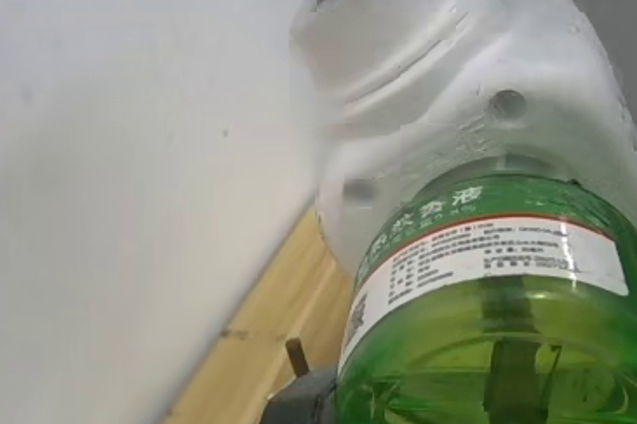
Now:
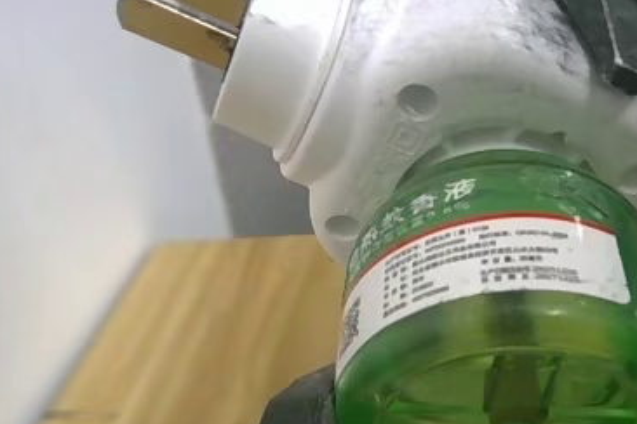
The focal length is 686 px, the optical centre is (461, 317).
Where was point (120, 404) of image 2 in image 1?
[289, 327]
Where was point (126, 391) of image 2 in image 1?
[293, 317]
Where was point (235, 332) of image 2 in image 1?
hidden
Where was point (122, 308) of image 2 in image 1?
[292, 242]
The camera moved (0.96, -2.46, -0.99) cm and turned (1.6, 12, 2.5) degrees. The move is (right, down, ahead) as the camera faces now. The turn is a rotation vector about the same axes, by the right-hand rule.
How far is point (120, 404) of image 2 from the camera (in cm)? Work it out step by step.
Same point in image 1: (289, 327)
Lens distortion: small
Corrected for the turn = (289, 327) rotated by (-1.6, -12, -2.5) degrees = (126, 359)
Shift in y = 359 - 404 = -45 px
Pixels from centre = 359 - 317 = 42 px
Depth = (focal length × move down - pixels from centre × move ahead) / shift = (686 × (-2.46) - 42 × (-0.99)) / (-45) = (-1687.56 - (-41.58)) / (-45) = -1645.98 / (-45) = 36.6 cm
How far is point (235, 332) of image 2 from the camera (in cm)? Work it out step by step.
Same point in image 1: hidden, so can't triangulate
Estimated depth ≈ 41.7 cm
